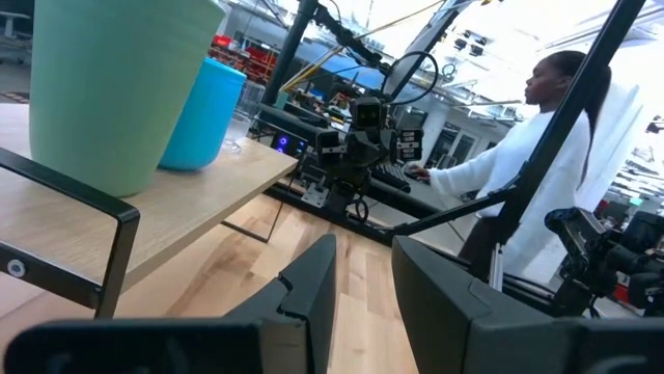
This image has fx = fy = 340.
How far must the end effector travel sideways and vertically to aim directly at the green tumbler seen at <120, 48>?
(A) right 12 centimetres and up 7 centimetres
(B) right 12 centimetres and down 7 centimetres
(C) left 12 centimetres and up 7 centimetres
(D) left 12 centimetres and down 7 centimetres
(C) left 12 centimetres and up 7 centimetres
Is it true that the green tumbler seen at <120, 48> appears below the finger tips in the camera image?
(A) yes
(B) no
(B) no
